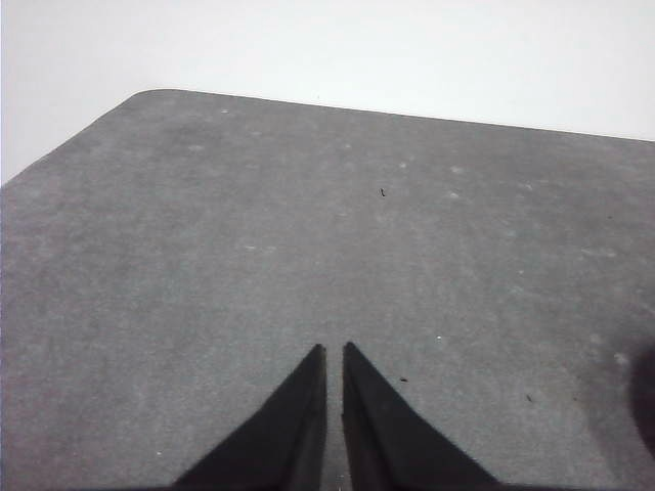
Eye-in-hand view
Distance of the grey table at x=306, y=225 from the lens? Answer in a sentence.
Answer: The image puts the grey table at x=306, y=225 at a depth of 406 mm.
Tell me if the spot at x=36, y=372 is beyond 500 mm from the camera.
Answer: Nope
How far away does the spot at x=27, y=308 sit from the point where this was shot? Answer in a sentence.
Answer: Relative to the camera, the spot at x=27, y=308 sits at a depth of 288 mm.
